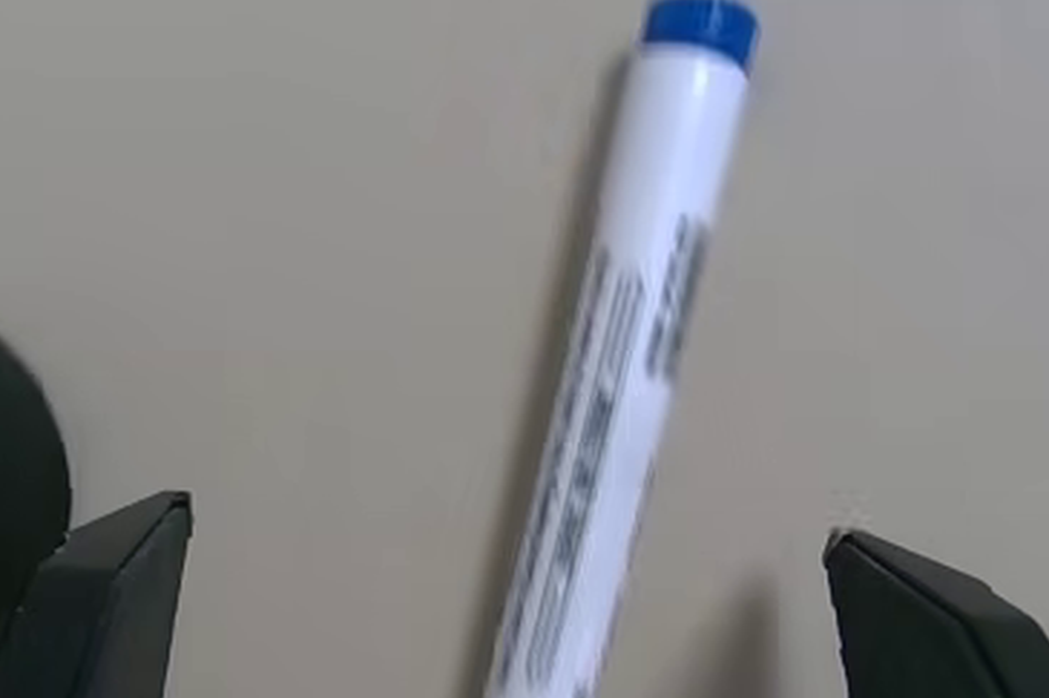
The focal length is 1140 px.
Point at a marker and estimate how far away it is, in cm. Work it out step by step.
Position in the image: (688, 73)
Endpoints: (537, 493), (640, 518)
Span in pixels = √((640 − 537)² + (518 − 493)²) = 106 px
Real span ≈ 1.3 cm
Depth = focal length × real span ÷ span in pixels = 1140 × 1.3 ÷ 106 = 14.0 cm
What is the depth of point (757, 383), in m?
0.148
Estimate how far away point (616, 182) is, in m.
0.141
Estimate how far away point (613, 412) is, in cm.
14.2
